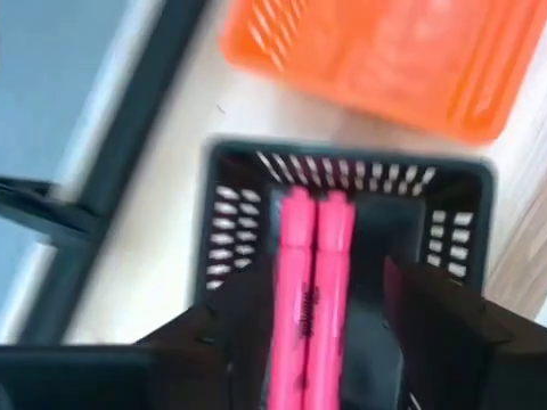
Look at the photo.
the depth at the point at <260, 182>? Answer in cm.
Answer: Depth: 18.8 centimeters.
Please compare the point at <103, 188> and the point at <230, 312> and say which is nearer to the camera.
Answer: The point at <230, 312> sits closer.
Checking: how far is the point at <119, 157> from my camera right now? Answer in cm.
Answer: 20.9 centimeters.
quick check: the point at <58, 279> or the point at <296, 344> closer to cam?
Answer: Looks like the point at <296, 344>.
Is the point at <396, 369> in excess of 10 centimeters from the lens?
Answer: Yes.
